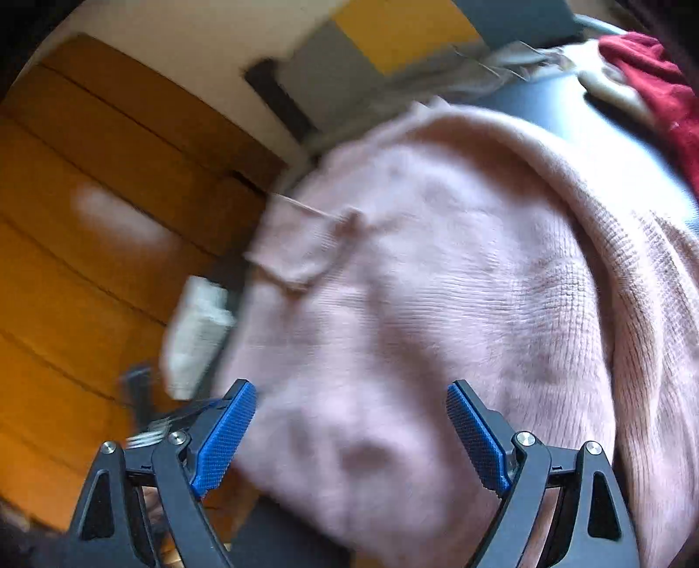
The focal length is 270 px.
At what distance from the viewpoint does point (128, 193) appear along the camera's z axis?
851mm

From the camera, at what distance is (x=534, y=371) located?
0.14 metres

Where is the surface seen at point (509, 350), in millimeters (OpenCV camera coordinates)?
(109, 35, 156)

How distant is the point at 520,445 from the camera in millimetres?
63

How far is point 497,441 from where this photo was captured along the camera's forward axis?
0.07 meters

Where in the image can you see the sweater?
(437,284)

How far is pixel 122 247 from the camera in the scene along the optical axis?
839mm

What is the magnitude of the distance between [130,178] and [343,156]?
1137 mm

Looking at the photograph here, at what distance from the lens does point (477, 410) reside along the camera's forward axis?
87 millimetres

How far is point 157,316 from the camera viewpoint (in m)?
0.94

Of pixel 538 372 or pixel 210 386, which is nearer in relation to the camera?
pixel 538 372

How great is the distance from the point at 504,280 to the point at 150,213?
4.322ft

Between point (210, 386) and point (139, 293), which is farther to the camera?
point (139, 293)

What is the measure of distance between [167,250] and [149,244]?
0.10 meters

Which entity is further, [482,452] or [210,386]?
[210,386]

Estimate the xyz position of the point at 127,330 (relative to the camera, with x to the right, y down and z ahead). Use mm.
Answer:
(-919, 131, 841)

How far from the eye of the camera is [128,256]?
85.9cm

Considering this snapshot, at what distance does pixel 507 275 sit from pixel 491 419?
0.13 metres

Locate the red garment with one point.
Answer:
(655, 83)
